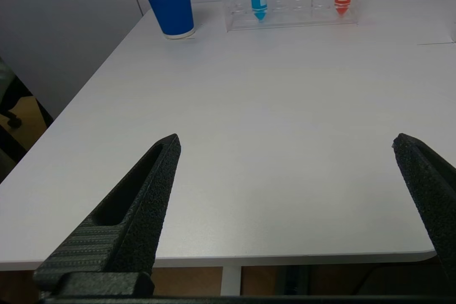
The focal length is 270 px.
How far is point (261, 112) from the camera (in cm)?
33.0
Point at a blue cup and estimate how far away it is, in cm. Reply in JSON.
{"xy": [178, 26], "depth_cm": 48.5}
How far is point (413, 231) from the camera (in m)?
0.212
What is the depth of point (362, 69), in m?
0.381
